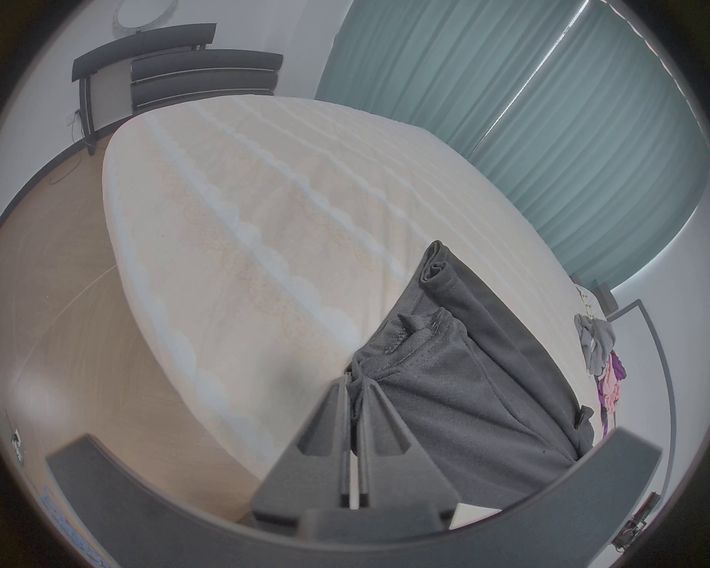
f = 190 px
more distant: the point at (523, 283) or the point at (318, 359) = The point at (523, 283).
the point at (318, 359) / the point at (376, 259) distance = 9.4 cm.
closer: the point at (376, 259) or the point at (195, 235) = The point at (195, 235).
the point at (519, 281) depth from viewpoint = 27.2 cm.
the point at (467, 391) distance from lens = 11.8 cm.
the point at (451, 377) distance from lens = 11.9 cm.
3D dist the point at (519, 281) to the point at (195, 235) = 43.3 cm.
